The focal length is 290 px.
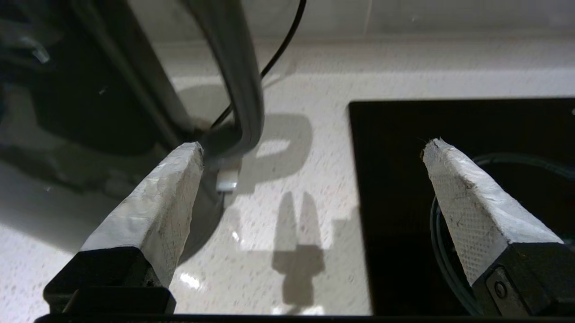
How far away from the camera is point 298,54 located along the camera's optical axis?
1.222 ft

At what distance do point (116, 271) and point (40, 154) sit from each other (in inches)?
4.18

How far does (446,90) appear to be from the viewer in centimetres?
36.4

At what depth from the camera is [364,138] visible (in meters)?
0.328

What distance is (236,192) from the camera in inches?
11.85

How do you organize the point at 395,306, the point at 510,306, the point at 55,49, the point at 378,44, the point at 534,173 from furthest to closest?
1. the point at 378,44
2. the point at 534,173
3. the point at 395,306
4. the point at 55,49
5. the point at 510,306

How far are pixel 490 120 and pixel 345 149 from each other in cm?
17.5

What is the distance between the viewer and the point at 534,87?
1.197 ft

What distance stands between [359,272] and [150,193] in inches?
8.58

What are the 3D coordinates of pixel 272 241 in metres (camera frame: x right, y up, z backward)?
(-0.015, -0.073, -0.273)

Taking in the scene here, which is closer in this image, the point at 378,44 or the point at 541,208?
the point at 541,208

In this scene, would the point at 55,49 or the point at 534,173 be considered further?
the point at 534,173

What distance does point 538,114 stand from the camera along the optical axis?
340mm

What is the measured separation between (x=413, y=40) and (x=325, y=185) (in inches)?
8.71

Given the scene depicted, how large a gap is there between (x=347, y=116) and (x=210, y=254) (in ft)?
0.707

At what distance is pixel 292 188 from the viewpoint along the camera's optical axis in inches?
11.88

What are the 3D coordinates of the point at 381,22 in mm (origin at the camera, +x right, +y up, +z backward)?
(110, 167, -344)

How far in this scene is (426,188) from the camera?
0.293m

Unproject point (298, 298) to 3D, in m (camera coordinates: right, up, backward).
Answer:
(0.009, -0.115, -0.246)

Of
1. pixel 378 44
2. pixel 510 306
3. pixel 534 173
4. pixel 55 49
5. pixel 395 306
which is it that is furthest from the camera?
pixel 378 44

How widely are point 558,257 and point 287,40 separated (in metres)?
0.334

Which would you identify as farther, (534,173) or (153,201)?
(534,173)

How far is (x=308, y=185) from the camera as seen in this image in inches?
11.93
